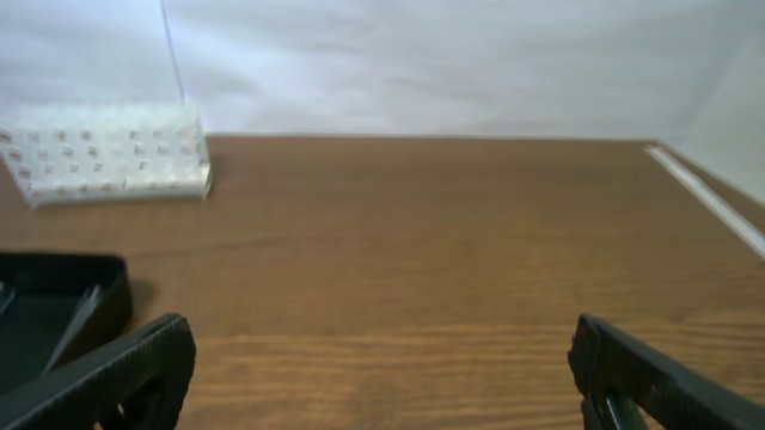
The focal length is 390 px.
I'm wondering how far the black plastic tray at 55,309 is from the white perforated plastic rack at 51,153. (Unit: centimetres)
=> Roughly 18.2 centimeters
